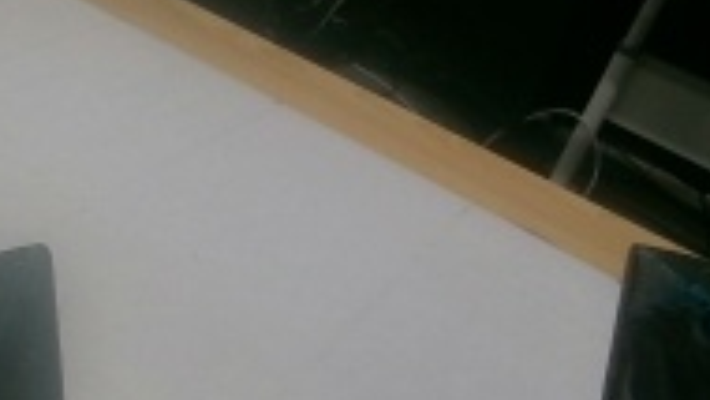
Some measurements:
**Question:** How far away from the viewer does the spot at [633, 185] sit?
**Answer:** 186.8 cm

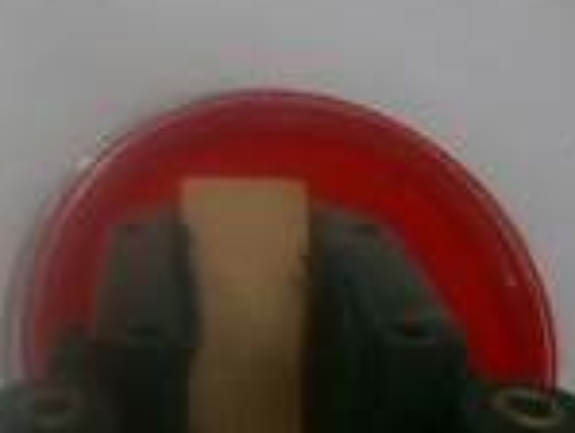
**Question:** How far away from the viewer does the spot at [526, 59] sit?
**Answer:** 16.6 cm

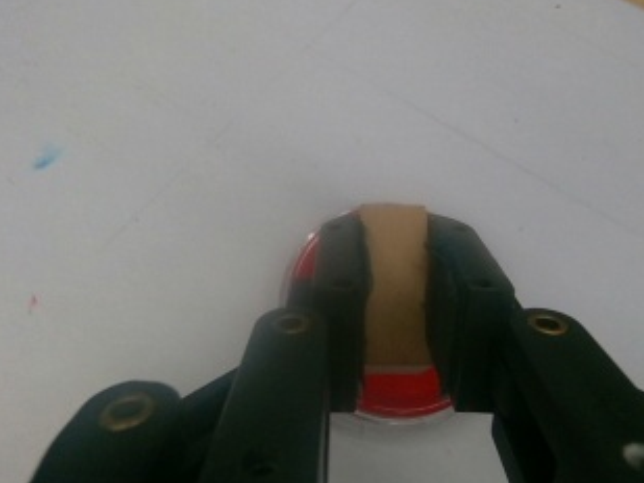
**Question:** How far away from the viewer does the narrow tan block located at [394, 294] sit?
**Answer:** 9.4 cm

